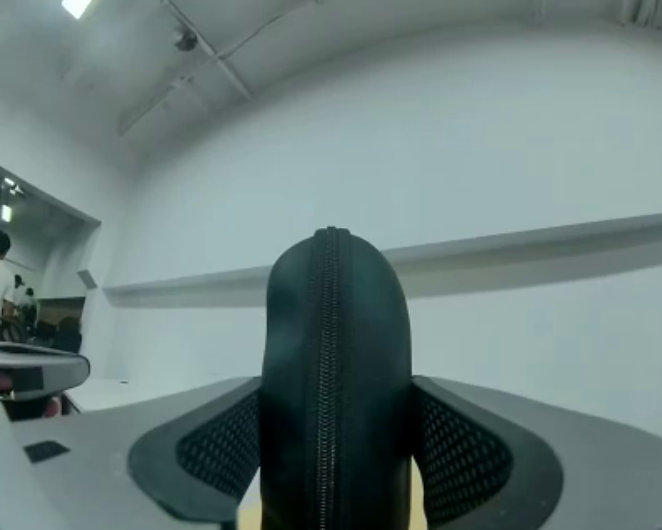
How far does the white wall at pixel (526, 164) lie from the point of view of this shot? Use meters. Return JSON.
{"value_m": 0.78}
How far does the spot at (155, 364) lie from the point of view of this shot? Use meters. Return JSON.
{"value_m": 1.54}
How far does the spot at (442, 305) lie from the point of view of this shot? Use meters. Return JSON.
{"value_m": 0.93}
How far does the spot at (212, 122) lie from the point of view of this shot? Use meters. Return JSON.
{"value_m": 2.04}
